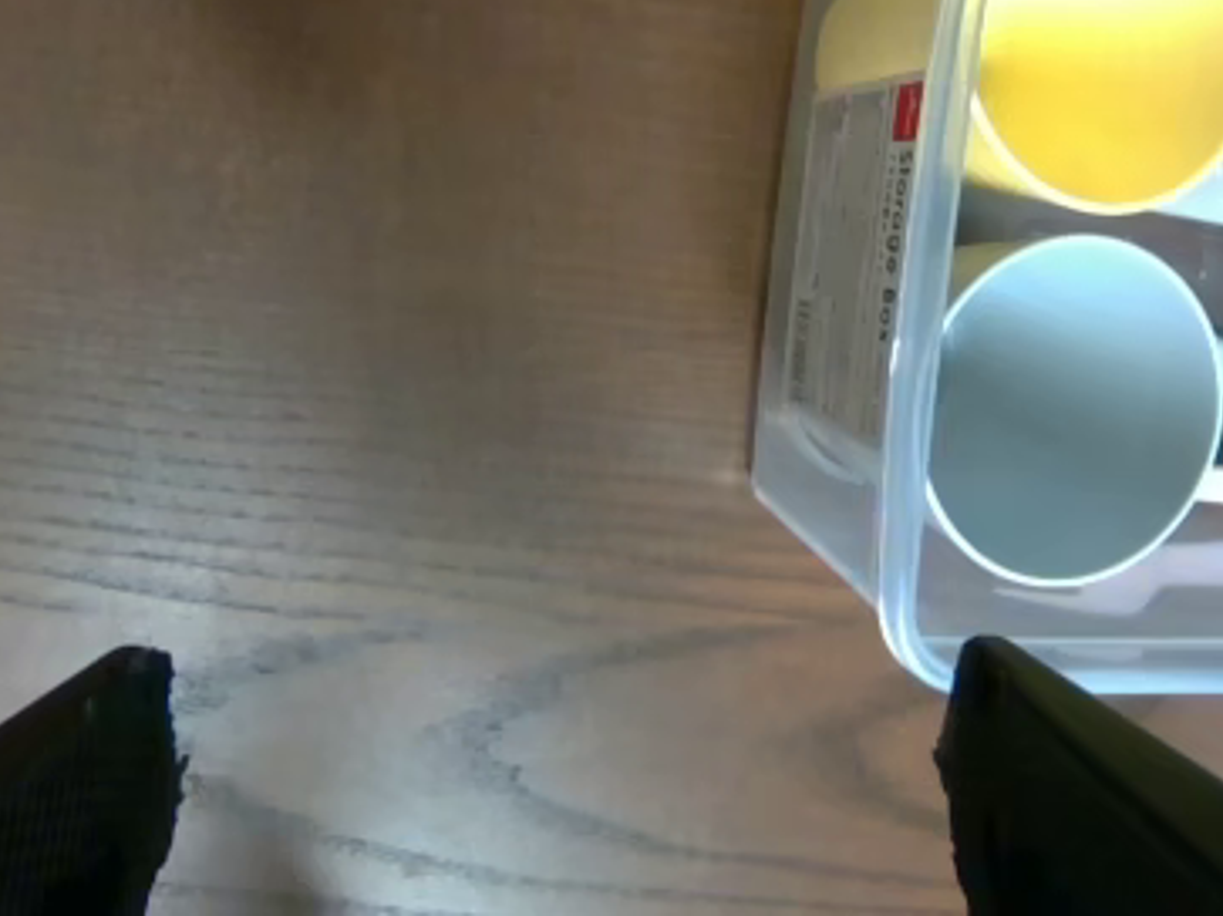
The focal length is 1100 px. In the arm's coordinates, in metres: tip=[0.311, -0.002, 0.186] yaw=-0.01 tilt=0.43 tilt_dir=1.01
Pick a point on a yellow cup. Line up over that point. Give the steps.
Yellow cup: pixel (1123, 38)
Going straight down, the gripper lands at: (367, 388)
Offset right in the image ≈ 0.168 m
Offset up in the image ≈ 0.088 m
Image right, in the arm's axes = (cos(yaw), sin(yaw)) = (cos(-0.01), sin(-0.01)) = (1.000, -0.010)
Image up, in the arm's axes = (-sin(yaw), cos(yaw)) = (0.010, 1.000)
Move = offset right · image right + offset up · image up = 0.168 · (1.000, -0.010) + 0.088 · (0.010, 1.000) = (0.169, 0.086) m
New position = tip + move = (0.311, -0.002) + (0.169, 0.086) = (0.480, 0.084) m
Distance to move = √(0.169² + 0.086²) = 0.190 m
Lined up before the move (within 0.02 m)? 0.190 ≥ 0.02, so no
